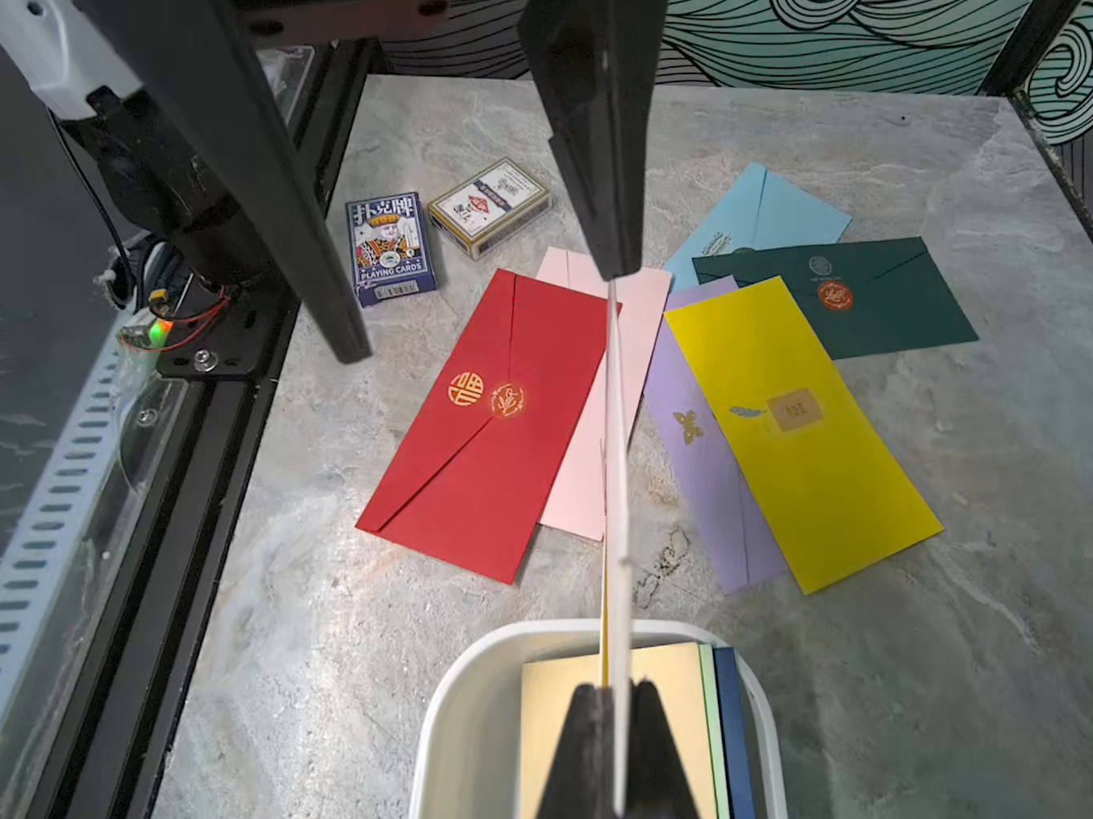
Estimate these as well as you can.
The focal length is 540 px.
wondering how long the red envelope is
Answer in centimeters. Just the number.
21.6
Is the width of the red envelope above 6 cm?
Yes.
